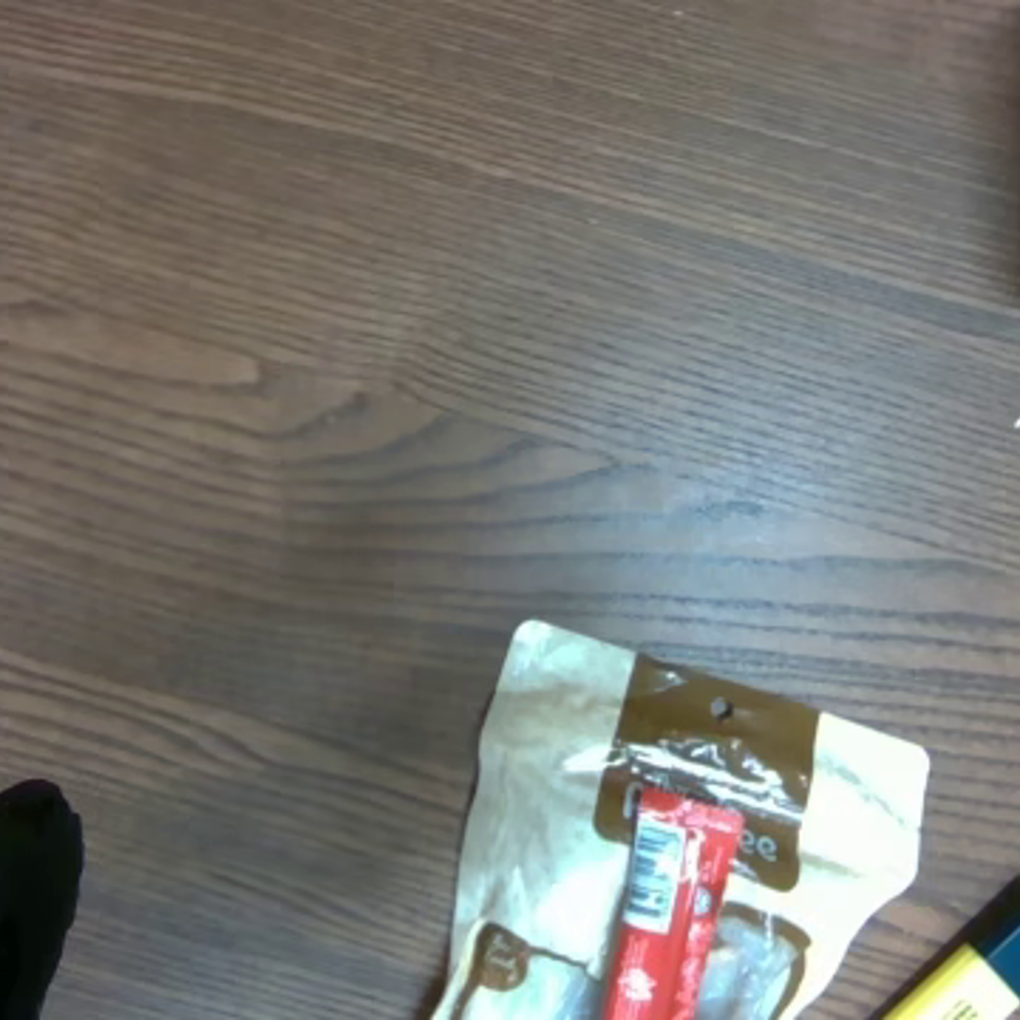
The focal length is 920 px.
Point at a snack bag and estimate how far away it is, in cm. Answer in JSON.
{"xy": [613, 723], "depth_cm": 31.8}
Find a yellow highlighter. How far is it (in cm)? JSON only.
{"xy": [995, 967], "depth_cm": 31.3}
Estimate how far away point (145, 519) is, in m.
0.329
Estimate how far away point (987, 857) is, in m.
0.330
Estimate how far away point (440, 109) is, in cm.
33.7
